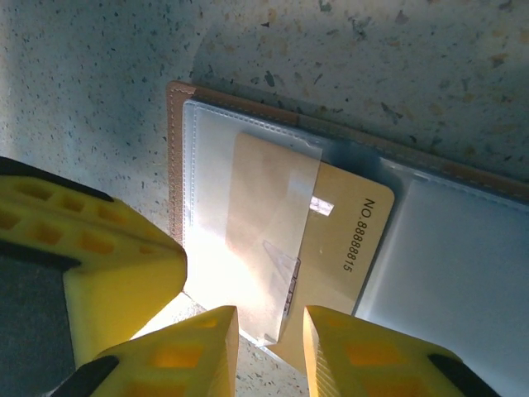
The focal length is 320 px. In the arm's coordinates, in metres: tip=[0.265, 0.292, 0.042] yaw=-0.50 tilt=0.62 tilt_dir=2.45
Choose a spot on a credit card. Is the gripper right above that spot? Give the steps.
Credit card: pixel (346, 223)
Where the gripper would land: (307, 285)
Offset right in the picture ≈ 0.013 m
Offset up in the picture ≈ 0.026 m
Picture right, in the arm's axes = (cos(yaw), sin(yaw)) = (cos(-0.50), sin(-0.50)) = (0.878, -0.479)
Picture up, in the arm's axes = (-sin(yaw), cos(yaw)) = (0.479, 0.878)
Move = offset right * picture right + offset up * picture up = 0.013 * (0.878, -0.479) + 0.026 * (0.479, 0.878) = (0.024, 0.017) m
New position = tip + move = (0.265, 0.292) + (0.024, 0.017) = (0.289, 0.309) m
Length of the move = sqrt(0.024^2 + 0.017^2) = 0.029 m
Lined up (within 0.02 m)? 0.029 >= 0.02, so no
